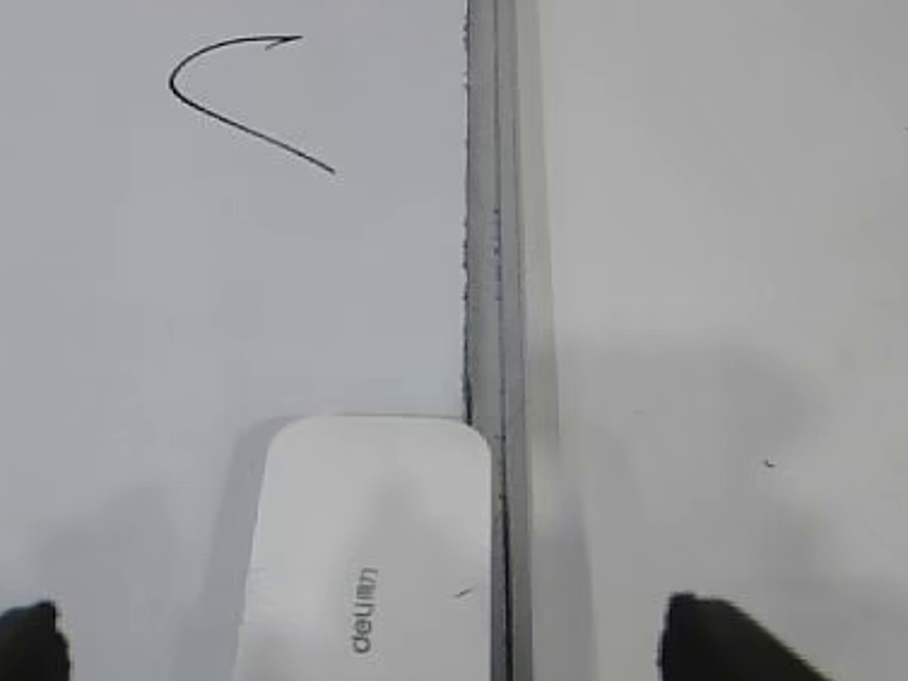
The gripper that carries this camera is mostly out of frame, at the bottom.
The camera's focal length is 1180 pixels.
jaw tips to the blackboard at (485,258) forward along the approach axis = 28.7 centimeters
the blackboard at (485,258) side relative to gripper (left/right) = right
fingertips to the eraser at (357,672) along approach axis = 13.0 centimeters
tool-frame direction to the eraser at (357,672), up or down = down
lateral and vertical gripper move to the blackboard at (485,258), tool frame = 4.9 centimeters to the right, then 4.0 centimeters down
